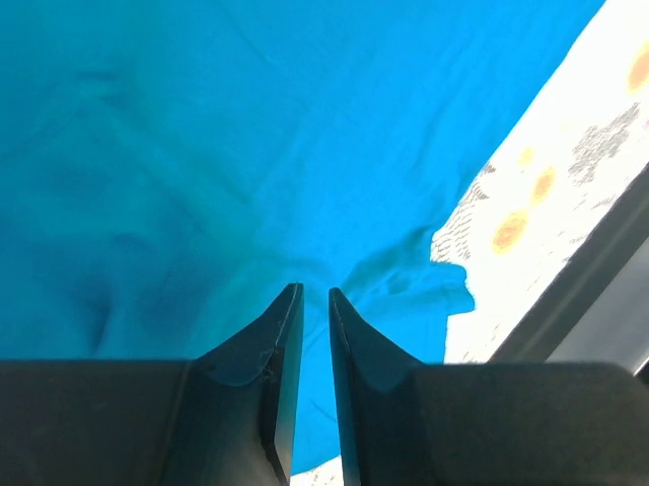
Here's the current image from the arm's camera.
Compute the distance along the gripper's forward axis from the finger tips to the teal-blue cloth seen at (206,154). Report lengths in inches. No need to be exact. about 2 inches
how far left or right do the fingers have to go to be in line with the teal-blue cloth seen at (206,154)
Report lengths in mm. left 42 millimeters
